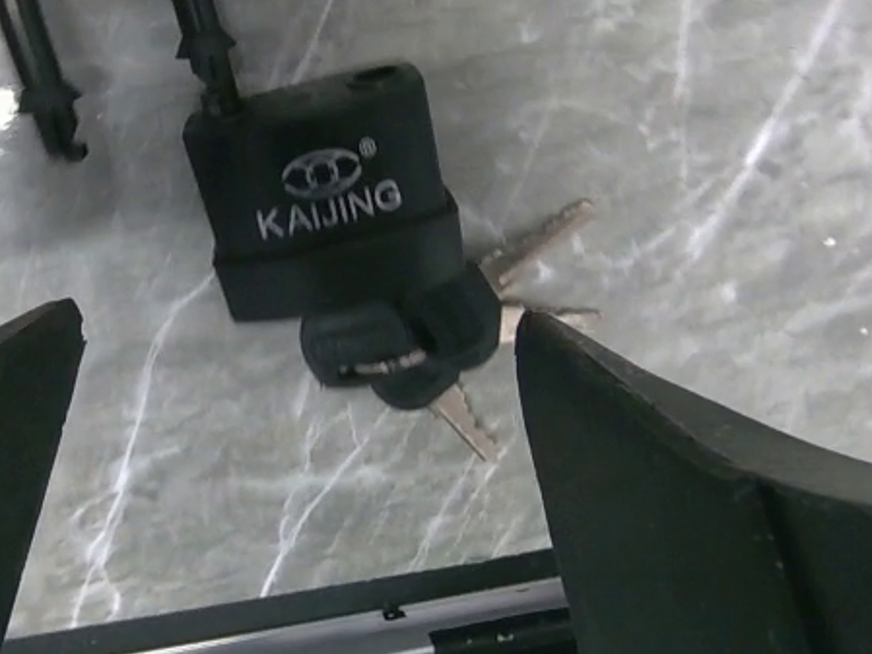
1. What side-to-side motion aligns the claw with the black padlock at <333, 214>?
right by 0.007 m
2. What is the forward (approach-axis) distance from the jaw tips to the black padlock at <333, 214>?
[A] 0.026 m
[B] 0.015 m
[A] 0.026 m
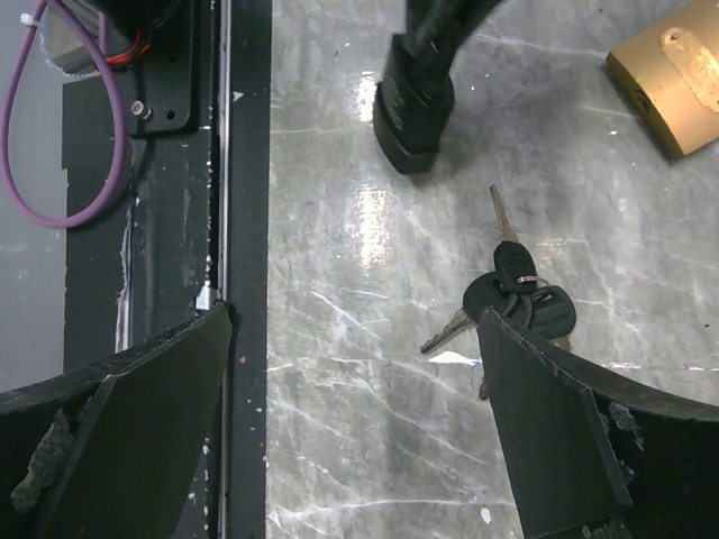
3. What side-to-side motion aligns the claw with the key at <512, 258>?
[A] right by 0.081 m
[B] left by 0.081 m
[A] right by 0.081 m
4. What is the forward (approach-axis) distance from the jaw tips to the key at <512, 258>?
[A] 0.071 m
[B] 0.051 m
[A] 0.071 m
